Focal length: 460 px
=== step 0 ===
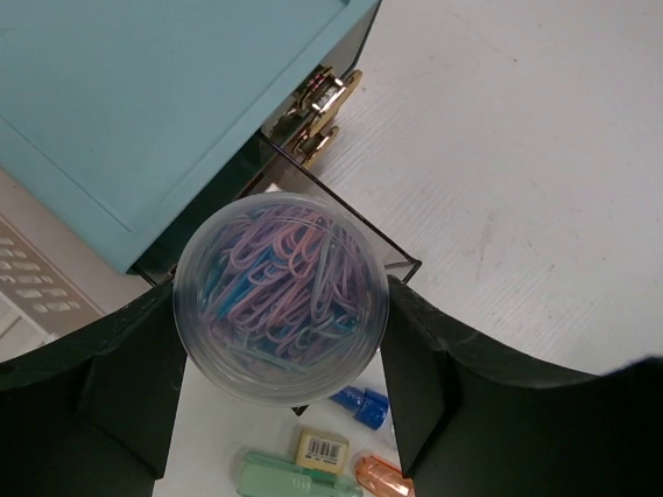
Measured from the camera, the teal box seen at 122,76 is eighteen centimetres away.
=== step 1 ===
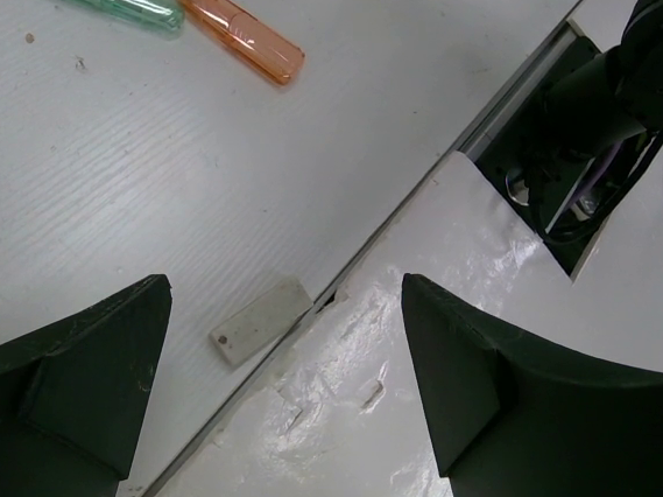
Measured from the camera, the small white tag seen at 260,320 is twenty-four centimetres away.
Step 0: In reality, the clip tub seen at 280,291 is six centimetres wide.
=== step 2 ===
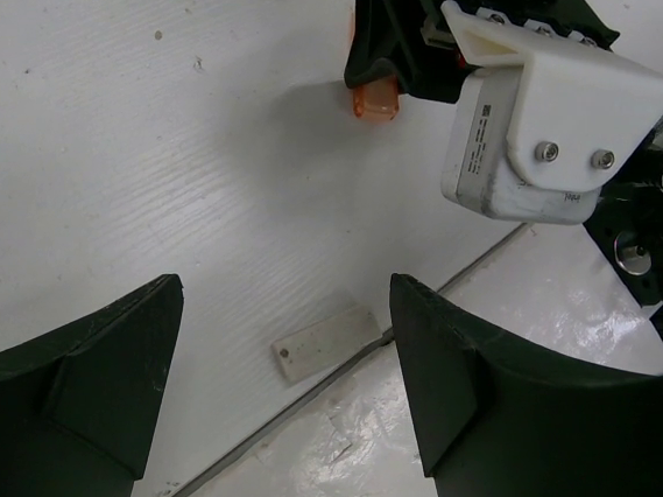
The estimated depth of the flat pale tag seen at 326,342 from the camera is twenty-three centimetres.
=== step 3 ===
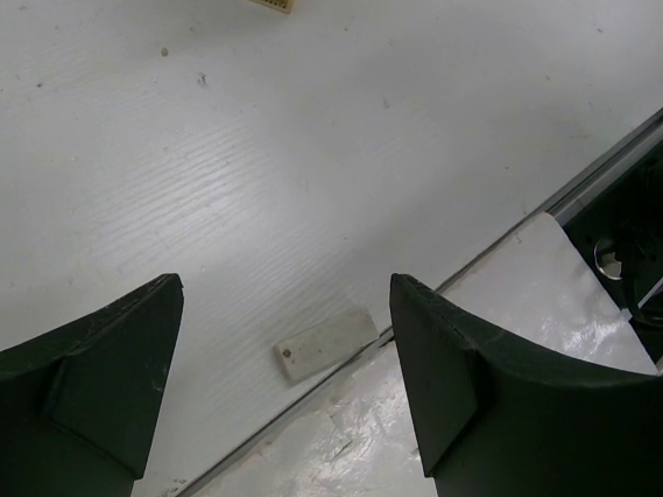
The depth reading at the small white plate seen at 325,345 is twenty-four centimetres.
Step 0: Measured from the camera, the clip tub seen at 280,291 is thirteen centimetres away.
